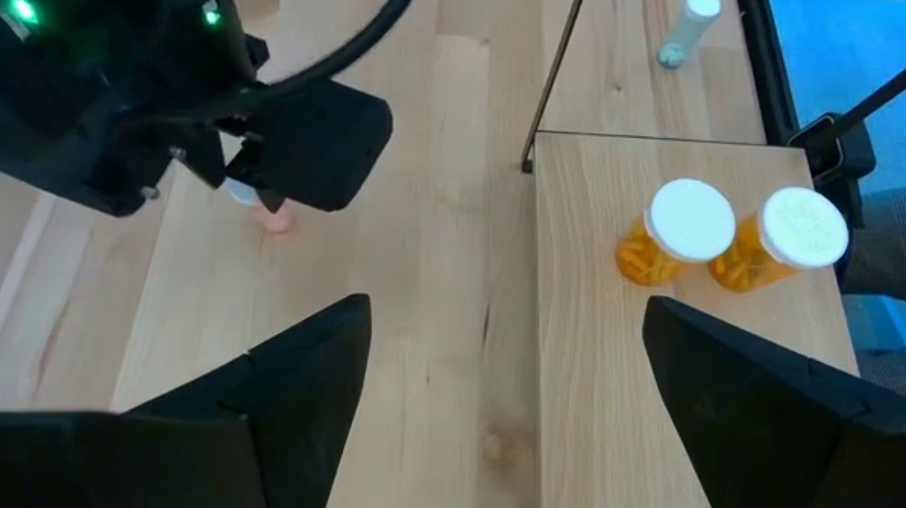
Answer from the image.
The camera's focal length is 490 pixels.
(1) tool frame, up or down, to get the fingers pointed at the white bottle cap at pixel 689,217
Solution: It's down.
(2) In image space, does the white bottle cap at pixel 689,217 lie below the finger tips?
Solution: No.
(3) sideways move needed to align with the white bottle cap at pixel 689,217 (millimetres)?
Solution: It comes to 108 millimetres to the right.
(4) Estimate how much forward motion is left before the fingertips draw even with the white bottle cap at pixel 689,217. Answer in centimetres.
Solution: 14.8 centimetres more.
